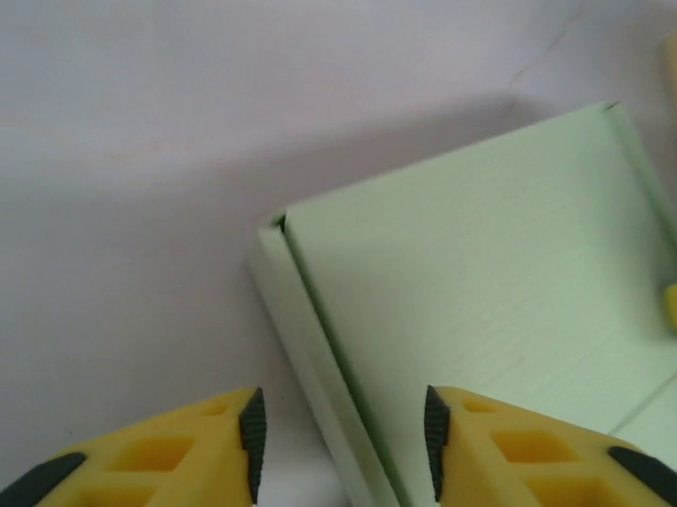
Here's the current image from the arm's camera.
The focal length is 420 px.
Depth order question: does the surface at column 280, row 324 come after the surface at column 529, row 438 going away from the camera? Yes
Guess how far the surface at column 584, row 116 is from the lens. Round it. Roughly 16 cm from the viewpoint.
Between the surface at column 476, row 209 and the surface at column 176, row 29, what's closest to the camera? The surface at column 476, row 209, it seems.
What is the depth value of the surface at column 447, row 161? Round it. Looks like 13 cm.
